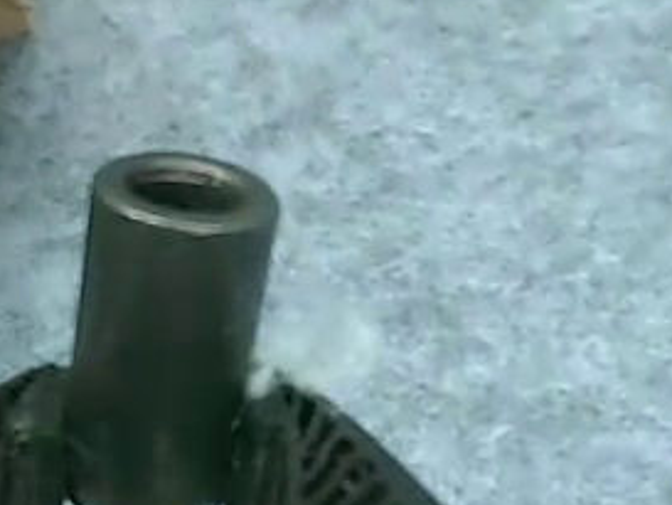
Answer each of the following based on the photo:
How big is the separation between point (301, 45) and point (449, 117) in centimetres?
2.7

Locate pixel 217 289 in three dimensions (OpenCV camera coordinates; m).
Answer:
(-0.011, 0.004, 0.104)

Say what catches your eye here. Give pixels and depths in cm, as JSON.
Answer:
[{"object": "dark sleeve", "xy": [171, 311], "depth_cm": 10.4}]

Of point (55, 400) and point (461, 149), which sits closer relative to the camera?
point (55, 400)

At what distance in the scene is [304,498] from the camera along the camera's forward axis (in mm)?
107

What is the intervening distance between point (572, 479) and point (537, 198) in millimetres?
43

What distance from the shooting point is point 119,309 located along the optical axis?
0.344 feet

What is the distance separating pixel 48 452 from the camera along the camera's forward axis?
0.365ft

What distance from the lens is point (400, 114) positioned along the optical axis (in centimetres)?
18.2

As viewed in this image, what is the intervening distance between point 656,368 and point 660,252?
0.058 ft

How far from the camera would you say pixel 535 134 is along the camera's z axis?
18.0 centimetres

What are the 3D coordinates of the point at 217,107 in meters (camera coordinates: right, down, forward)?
(-0.020, -0.024, 0.184)

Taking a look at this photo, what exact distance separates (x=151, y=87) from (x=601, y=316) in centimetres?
8.2

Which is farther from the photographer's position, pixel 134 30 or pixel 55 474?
pixel 134 30

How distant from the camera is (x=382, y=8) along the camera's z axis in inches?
7.20

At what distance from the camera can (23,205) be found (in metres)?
0.186

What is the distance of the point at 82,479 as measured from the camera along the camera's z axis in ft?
0.375
